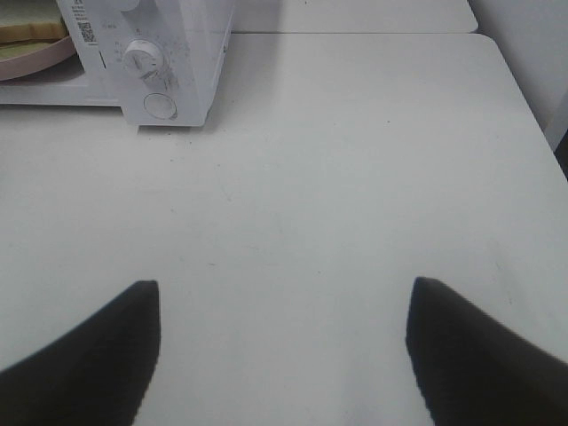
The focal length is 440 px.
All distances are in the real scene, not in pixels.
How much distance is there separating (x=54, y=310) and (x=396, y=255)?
30.5cm

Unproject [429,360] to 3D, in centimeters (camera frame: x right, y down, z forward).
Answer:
(3.5, 4.0, 10.7)

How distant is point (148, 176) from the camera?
491 millimetres

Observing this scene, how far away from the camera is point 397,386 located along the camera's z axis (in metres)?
0.331

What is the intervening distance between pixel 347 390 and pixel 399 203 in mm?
196

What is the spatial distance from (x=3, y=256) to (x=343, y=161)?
1.161 ft

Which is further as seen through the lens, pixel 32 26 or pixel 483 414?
pixel 32 26

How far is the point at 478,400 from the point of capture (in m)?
0.085

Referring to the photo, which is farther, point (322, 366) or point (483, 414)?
point (322, 366)

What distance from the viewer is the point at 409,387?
1.083 feet

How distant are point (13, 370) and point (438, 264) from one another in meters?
0.376

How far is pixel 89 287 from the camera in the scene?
39.8cm

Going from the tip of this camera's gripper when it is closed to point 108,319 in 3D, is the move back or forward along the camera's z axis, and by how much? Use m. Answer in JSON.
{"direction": "back", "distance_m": 0.028}

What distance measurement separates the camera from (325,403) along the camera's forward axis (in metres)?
0.324

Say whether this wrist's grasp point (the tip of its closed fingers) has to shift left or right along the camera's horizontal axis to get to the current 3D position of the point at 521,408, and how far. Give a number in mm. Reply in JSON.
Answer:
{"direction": "right", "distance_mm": 37}

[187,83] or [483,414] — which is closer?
[483,414]

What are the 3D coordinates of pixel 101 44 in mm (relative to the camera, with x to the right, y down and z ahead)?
(-183, -151, 449)

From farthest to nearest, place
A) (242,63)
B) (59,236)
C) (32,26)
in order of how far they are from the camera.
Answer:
(242,63) > (32,26) > (59,236)

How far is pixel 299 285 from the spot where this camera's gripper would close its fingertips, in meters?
0.274

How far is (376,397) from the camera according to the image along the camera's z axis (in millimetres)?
326

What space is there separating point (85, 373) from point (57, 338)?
33.8 centimetres

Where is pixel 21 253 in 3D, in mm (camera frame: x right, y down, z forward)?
(-249, 55, 426)

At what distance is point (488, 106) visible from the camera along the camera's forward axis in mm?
554

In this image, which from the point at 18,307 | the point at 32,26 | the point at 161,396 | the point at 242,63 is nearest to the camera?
the point at 161,396

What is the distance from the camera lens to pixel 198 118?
1.690ft

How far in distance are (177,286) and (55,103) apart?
11.57 inches

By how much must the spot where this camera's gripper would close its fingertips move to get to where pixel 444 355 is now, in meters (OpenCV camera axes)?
(0.035, 0.004, -0.021)
